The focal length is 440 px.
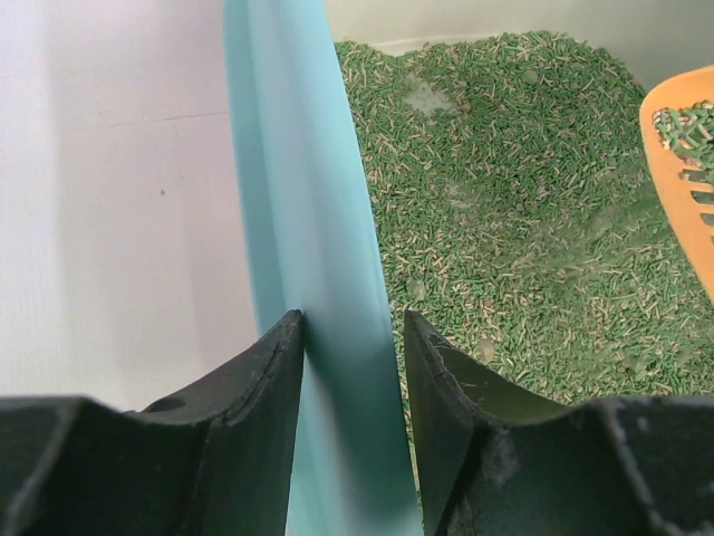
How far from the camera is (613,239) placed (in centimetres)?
28.7

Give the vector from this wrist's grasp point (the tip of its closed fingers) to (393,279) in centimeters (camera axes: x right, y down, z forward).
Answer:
(2.2, -1.2, 11.2)

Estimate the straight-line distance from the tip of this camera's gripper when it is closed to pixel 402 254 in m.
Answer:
0.12

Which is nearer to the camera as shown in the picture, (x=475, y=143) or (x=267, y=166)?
(x=267, y=166)

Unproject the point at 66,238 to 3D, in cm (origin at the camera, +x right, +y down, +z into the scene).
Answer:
(-18.3, -1.9, 26.7)

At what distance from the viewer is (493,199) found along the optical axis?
0.29m

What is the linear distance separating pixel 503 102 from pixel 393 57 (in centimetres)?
8.9

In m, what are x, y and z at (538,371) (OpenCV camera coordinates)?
(0.108, 0.062, 0.263)

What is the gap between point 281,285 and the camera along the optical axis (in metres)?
0.17

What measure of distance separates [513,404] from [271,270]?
0.13 m

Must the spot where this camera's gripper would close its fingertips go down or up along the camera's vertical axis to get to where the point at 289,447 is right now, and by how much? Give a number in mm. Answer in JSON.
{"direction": "down", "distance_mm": 29}

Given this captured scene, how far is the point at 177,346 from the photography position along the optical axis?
257 mm

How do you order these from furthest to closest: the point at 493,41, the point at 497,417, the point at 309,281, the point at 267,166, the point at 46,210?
the point at 493,41
the point at 46,210
the point at 267,166
the point at 309,281
the point at 497,417

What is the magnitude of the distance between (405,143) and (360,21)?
0.298 ft

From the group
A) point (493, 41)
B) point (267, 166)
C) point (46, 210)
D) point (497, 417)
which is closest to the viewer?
point (497, 417)

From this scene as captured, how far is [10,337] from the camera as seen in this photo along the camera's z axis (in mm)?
247

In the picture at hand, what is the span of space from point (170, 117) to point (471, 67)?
0.22 metres

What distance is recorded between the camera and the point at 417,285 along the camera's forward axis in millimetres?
261

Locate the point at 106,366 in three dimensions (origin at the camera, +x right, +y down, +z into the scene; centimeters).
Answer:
(-14.7, 5.7, 24.9)

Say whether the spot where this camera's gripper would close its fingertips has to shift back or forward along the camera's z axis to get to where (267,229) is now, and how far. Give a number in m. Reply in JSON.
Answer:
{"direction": "forward", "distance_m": 0.031}

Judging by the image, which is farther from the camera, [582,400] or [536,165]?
[536,165]

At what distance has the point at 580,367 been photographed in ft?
0.88

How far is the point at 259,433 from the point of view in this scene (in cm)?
8.3

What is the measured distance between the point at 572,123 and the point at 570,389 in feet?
0.62

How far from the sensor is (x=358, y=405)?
0.12 m

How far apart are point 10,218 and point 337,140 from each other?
25.4cm

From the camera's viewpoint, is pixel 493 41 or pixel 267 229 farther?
pixel 493 41
